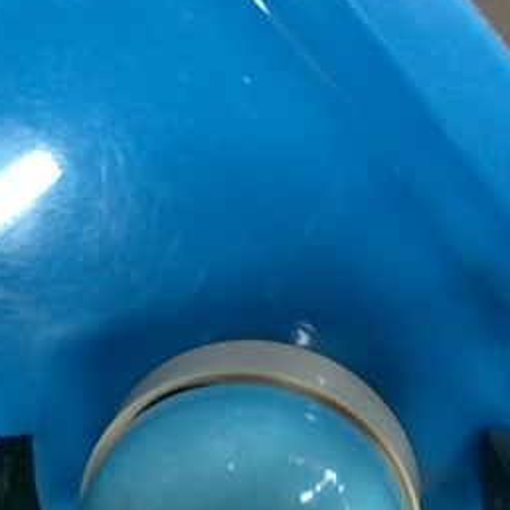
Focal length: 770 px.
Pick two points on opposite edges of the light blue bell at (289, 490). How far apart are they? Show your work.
Actual size ≈ 6.0 cm
Edges: (82, 490), (420, 490)
Size in the image = 420 − 82 = 338 px
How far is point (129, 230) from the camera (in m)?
0.15
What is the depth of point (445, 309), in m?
0.14
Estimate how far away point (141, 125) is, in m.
0.14
